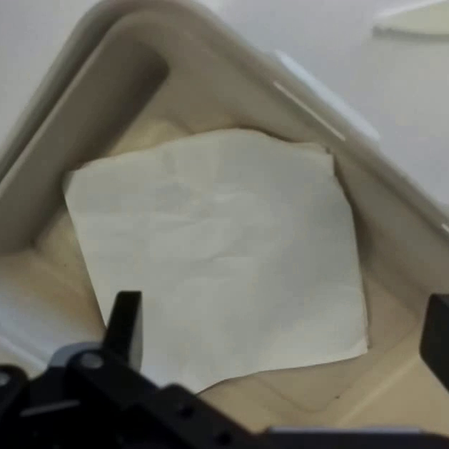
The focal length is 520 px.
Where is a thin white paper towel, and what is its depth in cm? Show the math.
Location: (211, 215)
Edges: (92, 285), (353, 229)
Apparent size = √((353 − 92)² + (285 − 229)²) = 267 px
Real size ≈ 12.2 cm
Depth = focal length × real size / apparent size = 520 × 12.2 / 267 = 23.8 cm
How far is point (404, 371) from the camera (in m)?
0.268
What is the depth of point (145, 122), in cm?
22.4
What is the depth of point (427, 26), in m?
0.209
